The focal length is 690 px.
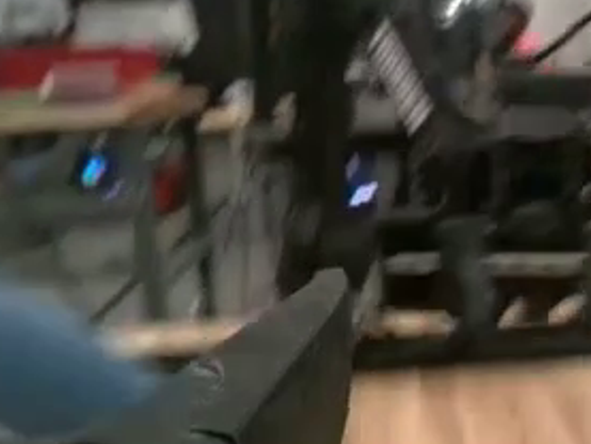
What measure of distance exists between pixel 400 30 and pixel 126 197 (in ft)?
6.287

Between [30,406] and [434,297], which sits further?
[434,297]

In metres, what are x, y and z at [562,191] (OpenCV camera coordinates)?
(0.160, -0.018, 0.396)

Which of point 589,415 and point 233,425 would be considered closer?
point 233,425

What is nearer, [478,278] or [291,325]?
[291,325]

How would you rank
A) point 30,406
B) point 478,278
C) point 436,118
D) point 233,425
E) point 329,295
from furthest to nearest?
point 436,118
point 478,278
point 30,406
point 329,295
point 233,425

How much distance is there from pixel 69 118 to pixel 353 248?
1761 mm

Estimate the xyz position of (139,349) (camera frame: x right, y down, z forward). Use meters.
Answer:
(-0.170, 0.143, 0.844)

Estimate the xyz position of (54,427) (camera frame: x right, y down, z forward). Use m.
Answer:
(-0.084, 0.074, 0.275)

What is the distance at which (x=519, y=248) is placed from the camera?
39.1 cm

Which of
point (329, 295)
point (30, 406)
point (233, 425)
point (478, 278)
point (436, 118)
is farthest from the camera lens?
point (436, 118)

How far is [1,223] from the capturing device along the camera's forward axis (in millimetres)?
2449

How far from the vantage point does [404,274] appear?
0.420m

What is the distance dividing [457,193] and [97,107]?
191.6 centimetres

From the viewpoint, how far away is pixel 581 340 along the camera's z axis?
28.42 inches

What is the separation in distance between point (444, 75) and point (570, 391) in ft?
1.093

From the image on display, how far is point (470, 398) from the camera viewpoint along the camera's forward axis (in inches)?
26.07

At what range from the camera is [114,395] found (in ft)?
0.962

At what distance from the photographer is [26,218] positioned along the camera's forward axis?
2434mm

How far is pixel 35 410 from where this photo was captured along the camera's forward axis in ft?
0.899

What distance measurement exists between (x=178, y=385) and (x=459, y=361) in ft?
2.303

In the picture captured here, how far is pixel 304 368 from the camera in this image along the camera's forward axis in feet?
0.254

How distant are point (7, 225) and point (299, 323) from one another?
2529mm
